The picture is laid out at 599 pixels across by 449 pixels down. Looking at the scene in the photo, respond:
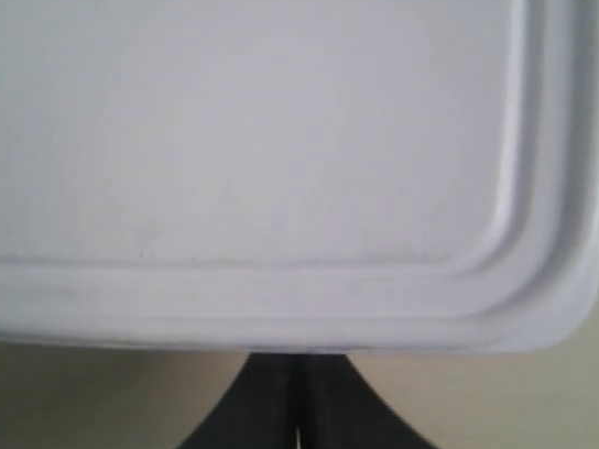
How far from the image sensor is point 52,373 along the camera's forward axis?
18.4cm

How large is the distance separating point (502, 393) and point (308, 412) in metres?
0.08

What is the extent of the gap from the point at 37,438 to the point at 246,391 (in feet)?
0.44

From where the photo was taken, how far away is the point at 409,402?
15.7cm

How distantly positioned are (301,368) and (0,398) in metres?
0.14

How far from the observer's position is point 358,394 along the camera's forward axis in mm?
86

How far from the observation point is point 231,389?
0.09 metres

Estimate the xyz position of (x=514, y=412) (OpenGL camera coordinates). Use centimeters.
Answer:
(5.8, -5.1, -15.1)

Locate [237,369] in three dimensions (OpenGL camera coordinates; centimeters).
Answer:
(-1.9, -4.5, -17.0)

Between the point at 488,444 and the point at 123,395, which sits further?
the point at 123,395

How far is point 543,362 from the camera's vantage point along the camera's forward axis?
0.15 metres

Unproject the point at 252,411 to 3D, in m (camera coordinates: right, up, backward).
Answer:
(-0.007, -0.028, -0.082)

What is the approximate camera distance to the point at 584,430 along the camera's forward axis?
14.7 cm

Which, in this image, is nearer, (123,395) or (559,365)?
(559,365)

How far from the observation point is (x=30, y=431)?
0.608ft

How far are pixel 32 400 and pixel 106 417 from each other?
28 millimetres

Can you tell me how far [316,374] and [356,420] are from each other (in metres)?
0.01

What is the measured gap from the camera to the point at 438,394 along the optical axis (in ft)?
0.51

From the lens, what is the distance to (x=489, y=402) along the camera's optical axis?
152 mm

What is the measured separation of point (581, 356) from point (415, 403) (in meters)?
0.05
